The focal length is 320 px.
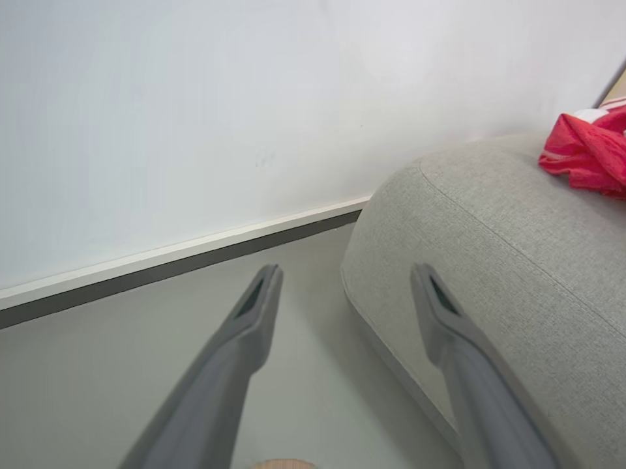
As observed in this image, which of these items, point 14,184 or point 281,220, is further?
point 281,220

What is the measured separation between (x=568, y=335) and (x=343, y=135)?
1.573 feet

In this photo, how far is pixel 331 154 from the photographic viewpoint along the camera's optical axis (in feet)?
2.043

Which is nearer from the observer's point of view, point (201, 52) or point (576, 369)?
point (576, 369)

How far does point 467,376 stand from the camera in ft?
0.217

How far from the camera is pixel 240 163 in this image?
0.528m

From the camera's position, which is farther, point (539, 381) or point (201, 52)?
point (201, 52)

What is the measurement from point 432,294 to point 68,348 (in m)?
0.565

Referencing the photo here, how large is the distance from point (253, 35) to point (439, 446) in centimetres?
63.2

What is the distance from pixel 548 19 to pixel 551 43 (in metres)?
0.095

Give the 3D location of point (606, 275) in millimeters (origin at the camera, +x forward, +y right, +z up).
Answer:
(260, 265, -37)

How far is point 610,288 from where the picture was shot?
0.253 metres

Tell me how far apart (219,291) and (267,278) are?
0.522 metres

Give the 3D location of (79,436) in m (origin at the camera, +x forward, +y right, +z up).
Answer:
(0.392, -0.290, -0.251)

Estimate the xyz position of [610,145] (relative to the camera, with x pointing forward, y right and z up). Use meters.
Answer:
(0.303, 0.309, 0.094)

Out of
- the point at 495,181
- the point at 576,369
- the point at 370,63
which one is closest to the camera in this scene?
the point at 576,369

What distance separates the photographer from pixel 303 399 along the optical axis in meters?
0.472

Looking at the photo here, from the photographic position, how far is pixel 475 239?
316 mm

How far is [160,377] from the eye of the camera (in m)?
0.462

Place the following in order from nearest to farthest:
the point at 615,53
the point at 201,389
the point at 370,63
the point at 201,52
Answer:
the point at 201,389
the point at 201,52
the point at 370,63
the point at 615,53

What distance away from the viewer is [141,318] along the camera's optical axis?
0.526 metres

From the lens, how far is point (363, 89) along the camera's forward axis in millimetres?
563

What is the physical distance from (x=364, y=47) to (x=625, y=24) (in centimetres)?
107.5
